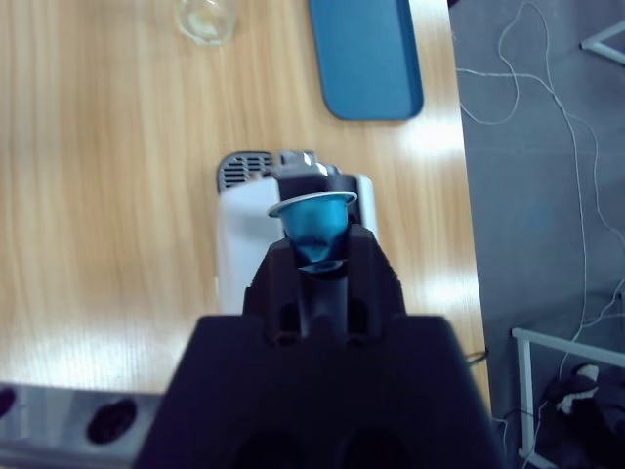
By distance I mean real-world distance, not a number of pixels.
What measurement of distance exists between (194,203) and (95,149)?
10.9 cm

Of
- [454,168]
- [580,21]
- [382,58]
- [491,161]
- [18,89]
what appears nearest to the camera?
[18,89]

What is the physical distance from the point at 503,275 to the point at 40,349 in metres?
1.852

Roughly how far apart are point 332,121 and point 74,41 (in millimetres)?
297

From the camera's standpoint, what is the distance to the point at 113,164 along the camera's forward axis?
11.97 inches

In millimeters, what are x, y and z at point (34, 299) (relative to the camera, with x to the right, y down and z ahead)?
(-280, 50, 277)

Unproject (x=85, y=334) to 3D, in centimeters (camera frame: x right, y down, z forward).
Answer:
(-24.0, 8.8, 29.3)

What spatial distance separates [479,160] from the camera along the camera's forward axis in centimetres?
156.3

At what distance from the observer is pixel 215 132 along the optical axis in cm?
34.3

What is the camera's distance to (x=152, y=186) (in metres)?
0.317

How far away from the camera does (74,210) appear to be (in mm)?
290

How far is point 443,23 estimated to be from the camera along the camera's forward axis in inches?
18.80

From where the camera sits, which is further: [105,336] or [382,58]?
[382,58]

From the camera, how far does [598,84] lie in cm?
205.1

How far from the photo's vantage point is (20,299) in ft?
0.894

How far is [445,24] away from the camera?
47.9cm

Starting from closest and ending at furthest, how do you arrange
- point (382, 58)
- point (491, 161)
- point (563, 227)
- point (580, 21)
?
point (382, 58) → point (491, 161) → point (563, 227) → point (580, 21)

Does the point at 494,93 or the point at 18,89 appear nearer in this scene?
the point at 18,89

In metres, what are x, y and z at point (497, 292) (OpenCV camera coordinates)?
(0.968, 0.241, 1.586)

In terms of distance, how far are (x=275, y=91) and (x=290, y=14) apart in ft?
0.358

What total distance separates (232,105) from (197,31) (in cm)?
9.0

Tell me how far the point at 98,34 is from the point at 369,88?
1.087 ft

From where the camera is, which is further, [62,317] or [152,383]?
[152,383]
